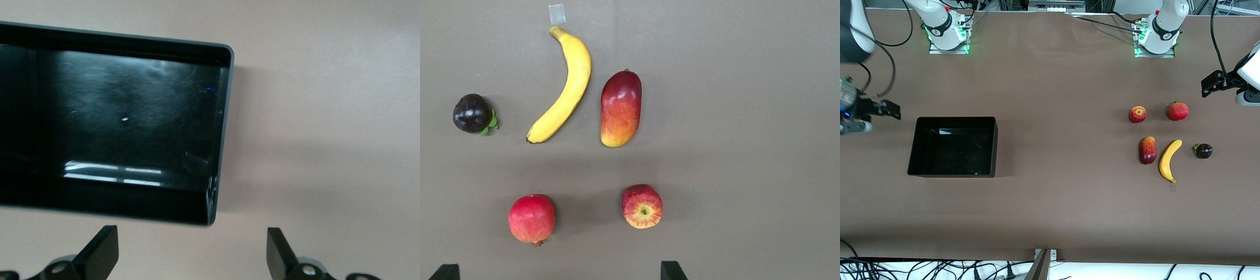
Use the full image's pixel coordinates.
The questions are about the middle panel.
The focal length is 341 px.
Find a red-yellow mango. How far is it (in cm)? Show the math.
Position in the image: (620, 109)
Edge pixels: (620, 146), (622, 71)
Size in the image = sqrt((622 - 620)^2 + (146 - 71)^2) = 75 px
True size ≈ 11.5 cm
Distance = focal length * true size / size in the image = 341 * 11.5 / 75 = 52.3 cm
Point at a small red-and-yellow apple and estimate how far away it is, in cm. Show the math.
Position in the image: (643, 205)
Edge pixels: (639, 184), (645, 228)
Size in the image = sqrt((645 - 639)^2 + (228 - 184)^2) = 44 px
True size ≈ 7.1 cm
Distance = focal length * true size / size in the image = 341 * 7.1 / 44 = 55.0 cm
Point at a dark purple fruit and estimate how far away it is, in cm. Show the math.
Position in the image: (473, 114)
Edge pixels: (452, 113), (492, 113)
Size in the image = 492 - 452 = 40 px
True size ≈ 6.1 cm
Distance = focal length * true size / size in the image = 341 * 6.1 / 40 = 52.0 cm
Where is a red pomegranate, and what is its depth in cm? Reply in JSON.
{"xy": [532, 218], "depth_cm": 54.0}
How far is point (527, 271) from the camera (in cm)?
62.8
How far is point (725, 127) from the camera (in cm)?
56.6
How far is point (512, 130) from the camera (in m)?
0.580
